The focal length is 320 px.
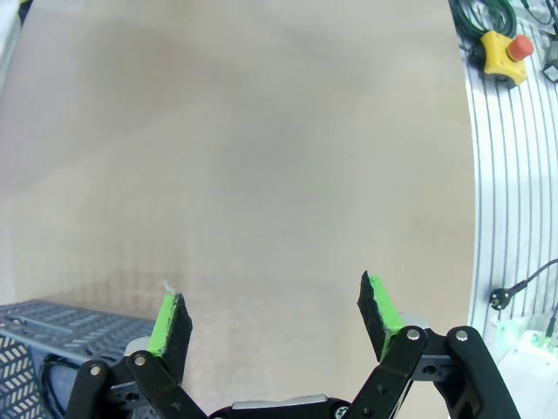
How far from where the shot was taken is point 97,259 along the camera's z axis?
0.942 ft

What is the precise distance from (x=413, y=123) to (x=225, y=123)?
18.5 cm

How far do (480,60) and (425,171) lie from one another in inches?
12.76

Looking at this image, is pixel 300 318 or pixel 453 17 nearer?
pixel 300 318

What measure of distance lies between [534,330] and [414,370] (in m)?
0.540

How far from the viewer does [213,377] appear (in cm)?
28.2

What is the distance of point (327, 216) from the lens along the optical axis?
0.934ft

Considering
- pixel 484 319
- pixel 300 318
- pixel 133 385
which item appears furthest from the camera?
pixel 484 319

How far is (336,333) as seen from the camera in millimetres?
281

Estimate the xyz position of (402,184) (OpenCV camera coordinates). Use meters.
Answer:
(0.117, -0.028, 0.285)

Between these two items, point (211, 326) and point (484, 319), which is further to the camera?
point (484, 319)

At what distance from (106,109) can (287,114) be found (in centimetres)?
19.3

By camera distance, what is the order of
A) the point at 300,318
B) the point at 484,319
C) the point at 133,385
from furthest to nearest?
the point at 484,319 > the point at 300,318 > the point at 133,385

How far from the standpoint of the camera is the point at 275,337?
28.2 cm

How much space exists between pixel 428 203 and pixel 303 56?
0.625 feet

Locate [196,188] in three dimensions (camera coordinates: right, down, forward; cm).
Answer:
(-7.7, -2.3, 28.7)

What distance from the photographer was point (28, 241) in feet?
0.948

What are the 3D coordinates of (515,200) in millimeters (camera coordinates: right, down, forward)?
(392, -22, 421)

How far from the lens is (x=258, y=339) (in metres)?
0.282

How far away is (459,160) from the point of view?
285mm

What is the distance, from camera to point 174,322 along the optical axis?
0.112m

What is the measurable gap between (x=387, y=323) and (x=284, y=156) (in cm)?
20.9

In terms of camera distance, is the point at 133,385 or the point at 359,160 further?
the point at 359,160
